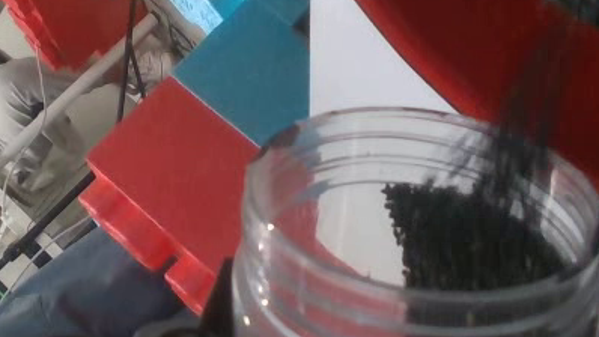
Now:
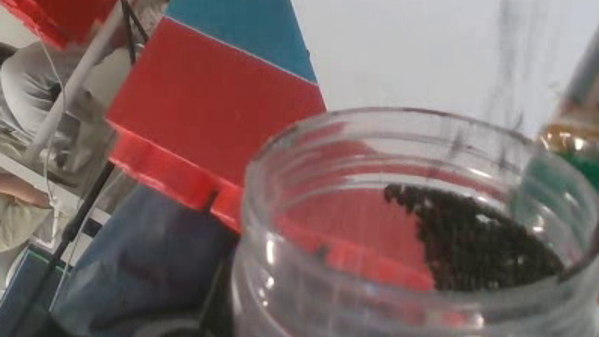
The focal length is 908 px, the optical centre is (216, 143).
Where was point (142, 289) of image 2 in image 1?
[74, 335]
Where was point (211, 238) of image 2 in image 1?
[156, 301]
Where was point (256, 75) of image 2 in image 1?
[244, 157]
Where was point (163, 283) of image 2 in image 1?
[96, 334]
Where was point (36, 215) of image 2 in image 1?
out of view
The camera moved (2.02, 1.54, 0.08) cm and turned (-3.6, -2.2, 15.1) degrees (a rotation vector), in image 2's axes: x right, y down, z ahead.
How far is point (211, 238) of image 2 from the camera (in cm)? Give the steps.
Same point in image 1: (156, 301)
Lens distortion: small
With the camera's turn undone = (156, 301) rotated by (3.6, 2.2, -15.1) degrees = (226, 249)
Shift in x = 226 - 211 = 15 px
Pixels from centre = 226 - 216 = 10 px
Depth = (focal length * move right - pixels from centre * move ahead) / shift = (908 * 2.02 - 10 * 0.08) / 15 = (1834.16 - 0.8) / 15 = 1833.36 / 15 = 122.2 cm
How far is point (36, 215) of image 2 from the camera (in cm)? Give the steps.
Same point in image 1: out of view, so can't triangulate
Depth by eye: about 294.2 cm
